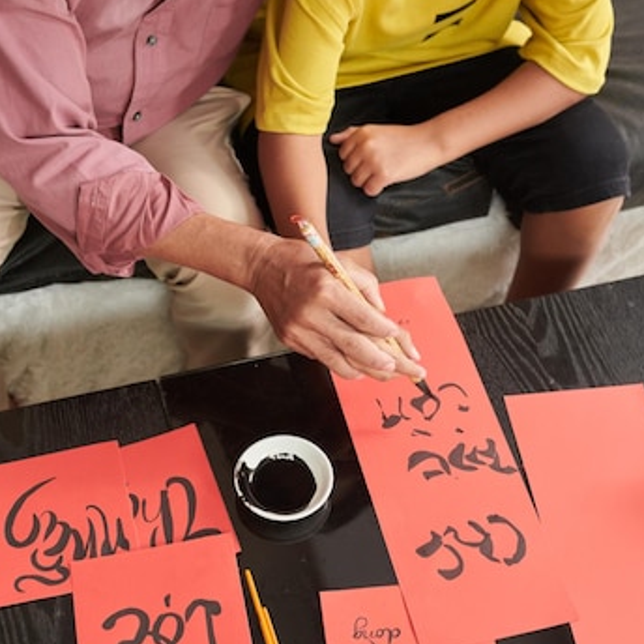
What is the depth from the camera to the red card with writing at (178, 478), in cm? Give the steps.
Edge pixels: (152, 437), (187, 540)
Actual span parallel to the image plane ≈ 11.0 cm
Span in the image = √((187 - 152)² + (540 - 437)²) = 109 px
Focal length ≈ 930 px
Depth = focal length · actual span / span in the image = 930 · 11.0 / 109 = 93.9 cm
